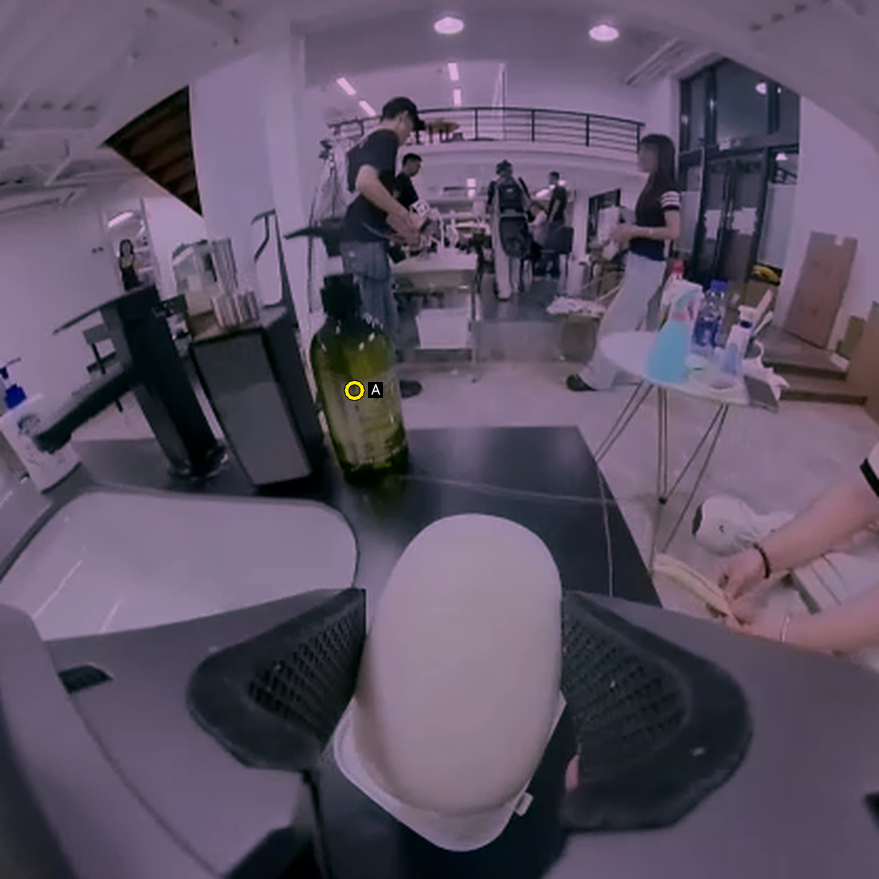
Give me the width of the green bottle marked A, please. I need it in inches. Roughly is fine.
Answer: 2
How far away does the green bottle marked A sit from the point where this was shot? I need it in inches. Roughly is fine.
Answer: 8
